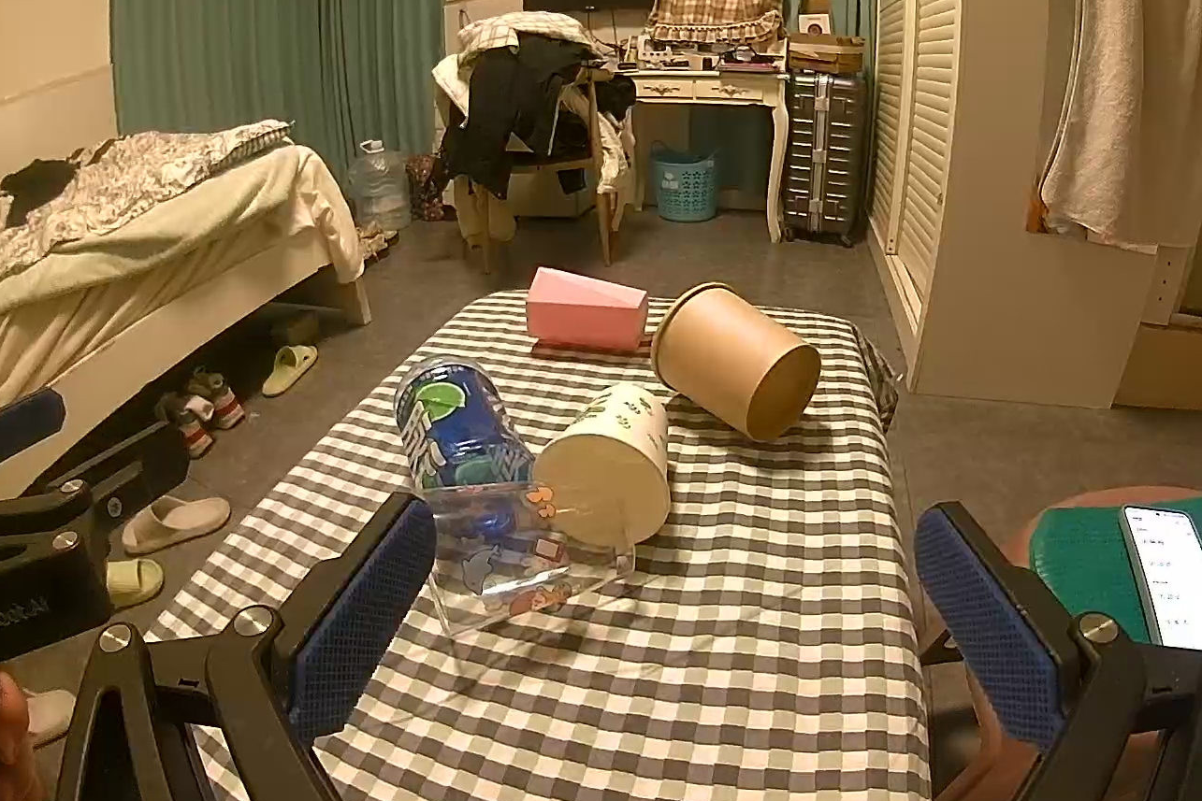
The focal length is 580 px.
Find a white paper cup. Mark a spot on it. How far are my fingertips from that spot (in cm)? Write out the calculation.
Where the fingertips would meet: pixel (682, 492), depth ≈ 12.9 cm
White paper cup: pixel (609, 464), depth ≈ 27.4 cm
Forward = object depth - fingertip depth = 27.4 - 12.9 = 14.5 cm
Right of the fingertips ≈ -3.4 cm
Down from the fingertips ≈ 2.7 cm
Distance = √(forward² + right² + down²) = √(14.5² + (-3.4)² + 2.7²) = 15.1 cm
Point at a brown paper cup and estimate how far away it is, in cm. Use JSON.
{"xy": [735, 362], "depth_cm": 35.3}
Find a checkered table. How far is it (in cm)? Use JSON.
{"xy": [642, 764], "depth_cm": 18.1}
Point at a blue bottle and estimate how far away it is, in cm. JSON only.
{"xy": [459, 422], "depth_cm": 28.6}
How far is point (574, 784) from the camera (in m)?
0.171
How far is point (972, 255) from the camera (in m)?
1.140
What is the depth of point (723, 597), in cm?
25.9
